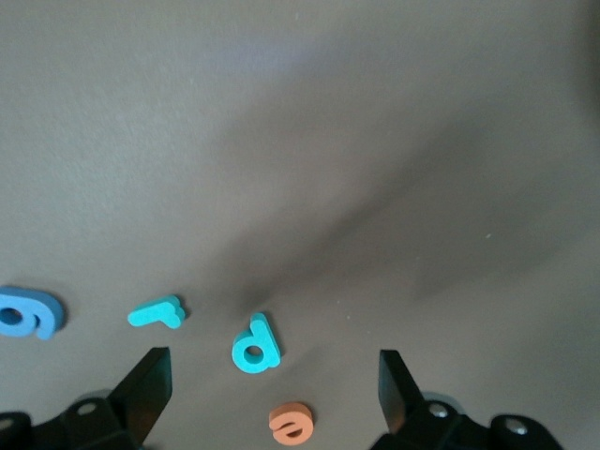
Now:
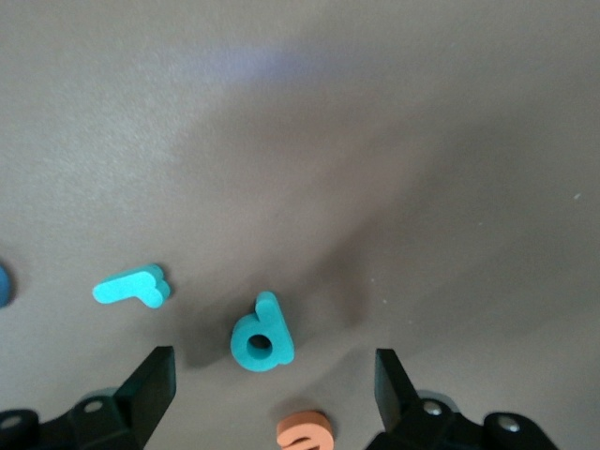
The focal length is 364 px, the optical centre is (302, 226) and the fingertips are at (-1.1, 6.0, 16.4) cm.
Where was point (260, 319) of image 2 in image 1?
[253, 333]
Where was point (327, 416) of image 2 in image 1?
[308, 406]
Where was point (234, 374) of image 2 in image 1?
[235, 376]
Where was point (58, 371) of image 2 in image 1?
[99, 378]
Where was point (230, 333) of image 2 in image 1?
[231, 345]
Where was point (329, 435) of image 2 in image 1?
[310, 420]
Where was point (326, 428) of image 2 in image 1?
[307, 415]
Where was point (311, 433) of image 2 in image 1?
[296, 419]
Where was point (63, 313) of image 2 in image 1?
[104, 334]
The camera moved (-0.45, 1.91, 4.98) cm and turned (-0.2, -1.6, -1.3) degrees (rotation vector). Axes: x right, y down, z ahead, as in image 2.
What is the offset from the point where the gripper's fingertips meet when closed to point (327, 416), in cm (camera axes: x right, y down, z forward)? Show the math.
In image 1: (308, 406)
Lens distortion: small
Corrected for the turn = (308, 406) rotated by (0.2, 1.6, 1.3) degrees = (314, 405)
Disparity in x = 314 − 327 = -13 px
Pixels from centre = 314 − 302 = 12 px
Depth = (focal length × move right − pixels from centre × move ahead) ÷ disparity = (364 × (-0.45) − 12 × 4.98) ÷ (-13) = (-163.8 − 59.76) ÷ (-13) = -223.56 ÷ (-13) = 17.2 cm
Right of the camera = (x − centre x) × depth ÷ focal length = (327 − 302) × 17.2 ÷ 364 = 1.2 cm
Down from the camera = (y − centre y) × depth ÷ focal length = (416 − 226) × 17.2 ÷ 364 = 9.0 cm
From the fingertips = (right, down, depth) − fingertips = (1.2, 9.0, 17.2) − (-1.1, 6.0, 16.4) = (2.3, 3.0, 0.8) cm
Is that point where the fingertips would close? no
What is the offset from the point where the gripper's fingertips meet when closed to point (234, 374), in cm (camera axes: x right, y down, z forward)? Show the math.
In image 1: (235, 376)
Lens distortion: small
Corrected for the turn = (235, 376) rotated by (0.2, 1.6, 1.3) degrees = (242, 372)
Disparity in x = 242 − 234 = 8 px, too small to triangulate
Depth ≈ 16.2 cm
Right of the camera = (x − centre x) × depth ÷ focal length = (234 − 302) × 16.2 ÷ 364 = -3.0 cm
Down from the camera = (y − centre y) × depth ÷ focal length = (374 − 226) × 16.2 ÷ 364 = 6.6 cm
From the fingertips = (right, down, depth) − fingertips = (-3.0, 6.6, 16.2) − (-1.1, 6.0, 16.4) = (-1.9, 0.6, -0.2) cm
Is that point where the fingertips would close? yes
